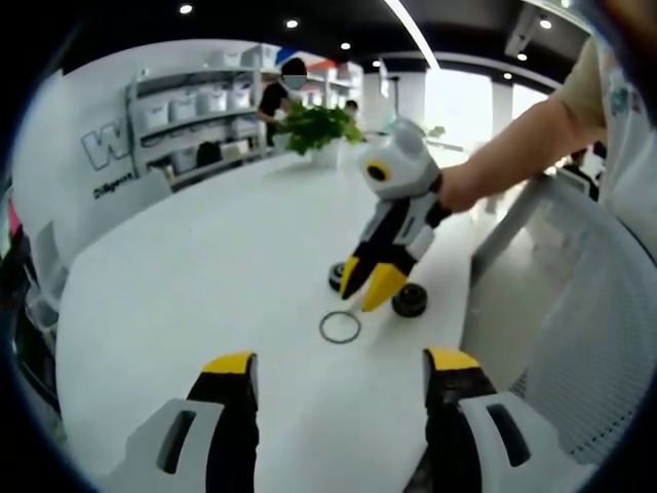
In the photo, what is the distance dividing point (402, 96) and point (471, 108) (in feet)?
5.45

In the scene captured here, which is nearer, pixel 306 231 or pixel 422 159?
pixel 422 159

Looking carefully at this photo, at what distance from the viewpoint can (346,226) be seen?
16.85 inches

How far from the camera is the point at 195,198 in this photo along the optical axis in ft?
2.34

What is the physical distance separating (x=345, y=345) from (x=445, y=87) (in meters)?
5.61

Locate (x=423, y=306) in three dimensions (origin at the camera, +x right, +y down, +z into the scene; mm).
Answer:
(99, 60, 231)

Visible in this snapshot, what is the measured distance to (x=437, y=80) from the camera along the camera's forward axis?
3438 millimetres

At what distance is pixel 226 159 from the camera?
6.579ft

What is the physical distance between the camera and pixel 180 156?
1630mm

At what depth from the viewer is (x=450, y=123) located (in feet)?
12.63

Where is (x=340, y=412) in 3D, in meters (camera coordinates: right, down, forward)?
(0.003, 0.136, 0.153)

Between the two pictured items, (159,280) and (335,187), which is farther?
(335,187)

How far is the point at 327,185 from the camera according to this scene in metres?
0.67

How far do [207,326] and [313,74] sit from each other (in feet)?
13.06

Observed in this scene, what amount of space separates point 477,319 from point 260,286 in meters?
0.34

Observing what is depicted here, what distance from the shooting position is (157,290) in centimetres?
28.3

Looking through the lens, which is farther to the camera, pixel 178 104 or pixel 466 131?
pixel 466 131
